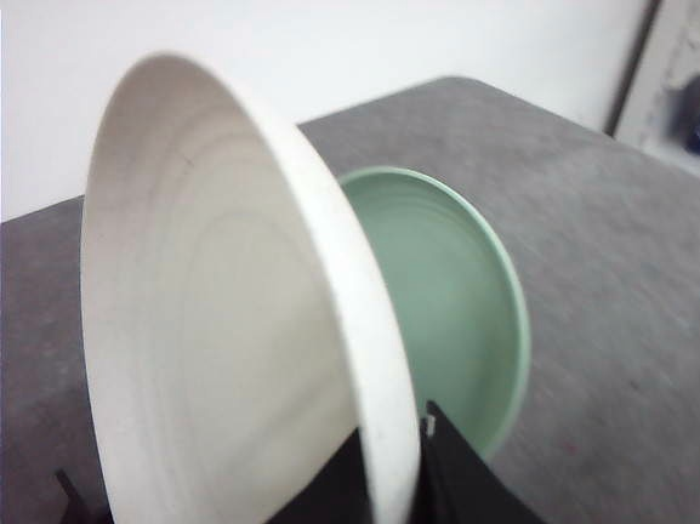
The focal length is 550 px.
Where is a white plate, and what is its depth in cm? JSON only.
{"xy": [244, 342], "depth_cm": 17.7}
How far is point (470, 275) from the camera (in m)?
0.322
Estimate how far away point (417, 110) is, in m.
0.821
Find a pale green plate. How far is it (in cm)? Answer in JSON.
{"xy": [445, 266], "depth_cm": 33.6}
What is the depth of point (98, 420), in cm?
22.5
